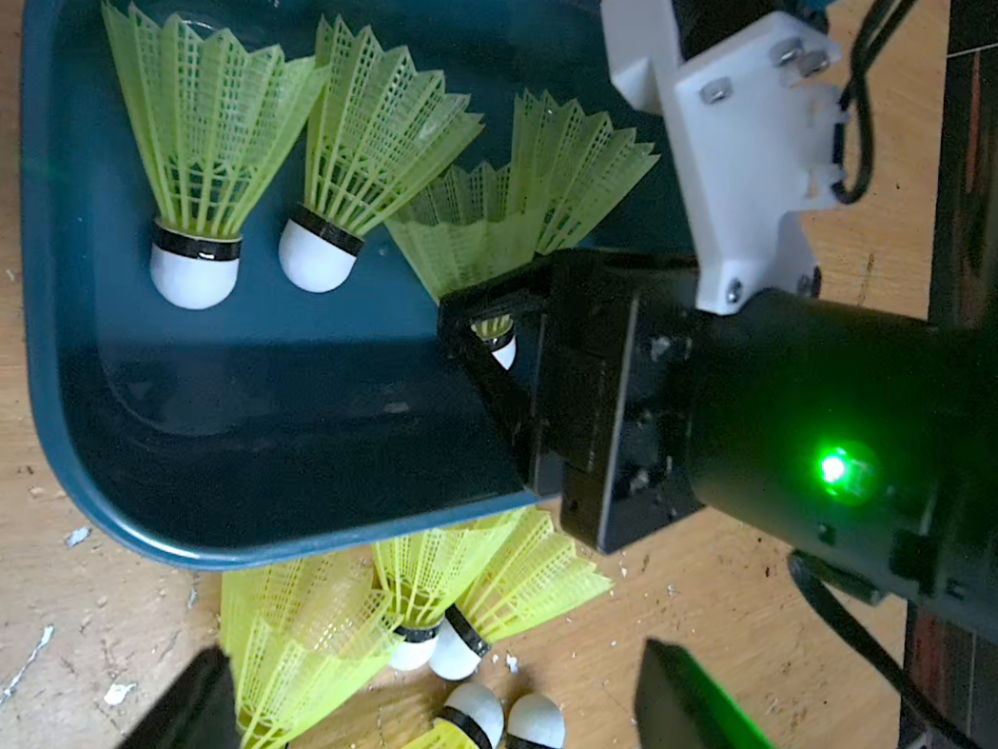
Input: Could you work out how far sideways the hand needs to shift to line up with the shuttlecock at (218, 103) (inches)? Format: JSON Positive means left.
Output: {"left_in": 2.2}
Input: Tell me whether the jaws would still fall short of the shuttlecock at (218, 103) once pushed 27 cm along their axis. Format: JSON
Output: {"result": false}
